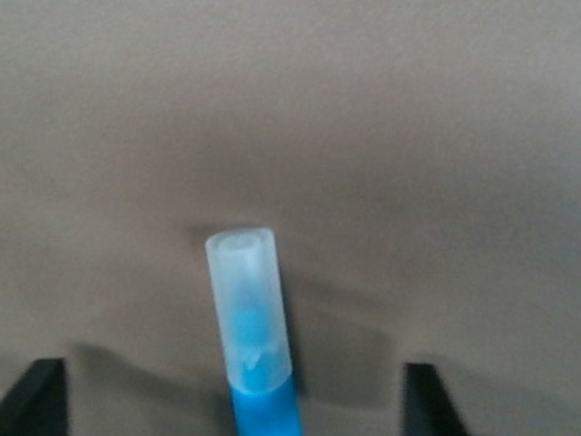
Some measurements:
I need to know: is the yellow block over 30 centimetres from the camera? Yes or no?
No yellow block in view, so I can't say.
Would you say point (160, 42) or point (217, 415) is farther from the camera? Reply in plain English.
Of point (160, 42) and point (217, 415), the one sitting further away is point (217, 415).
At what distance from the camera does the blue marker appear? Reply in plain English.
The camera is separated from the blue marker by 15.6 centimetres.
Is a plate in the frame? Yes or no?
No.
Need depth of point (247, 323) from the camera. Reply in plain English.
Along the camera's viewing axis, point (247, 323) is 15.2 centimetres out.
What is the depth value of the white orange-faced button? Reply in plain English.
I don't see the white orange-faced button anywhere in the frame.
